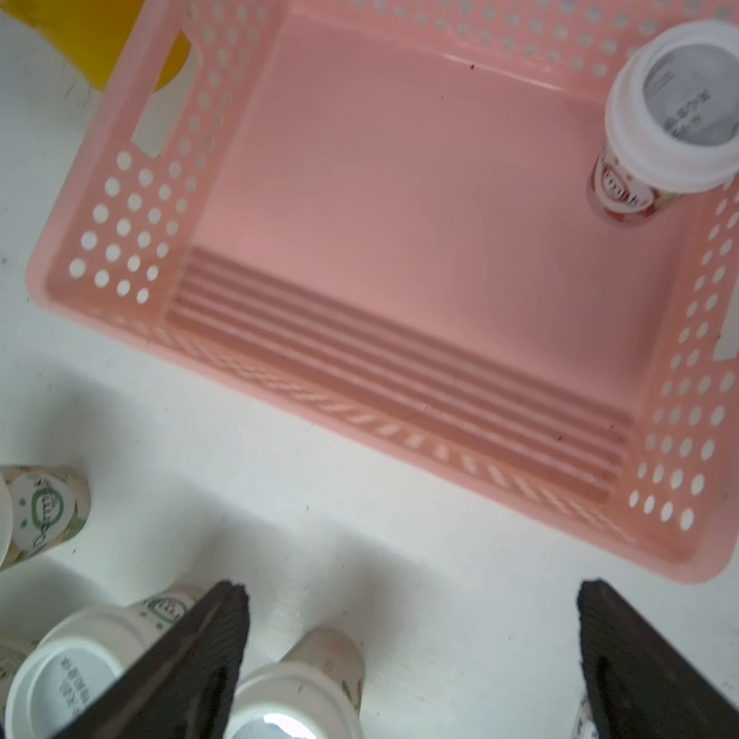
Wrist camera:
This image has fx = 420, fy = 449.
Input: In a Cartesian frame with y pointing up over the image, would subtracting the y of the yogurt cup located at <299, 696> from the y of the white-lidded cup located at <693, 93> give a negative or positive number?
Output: Positive.
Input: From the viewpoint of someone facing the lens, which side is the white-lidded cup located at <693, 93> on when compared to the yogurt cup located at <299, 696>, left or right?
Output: Left.
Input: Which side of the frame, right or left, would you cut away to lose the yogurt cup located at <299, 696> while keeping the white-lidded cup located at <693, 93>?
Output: Left.
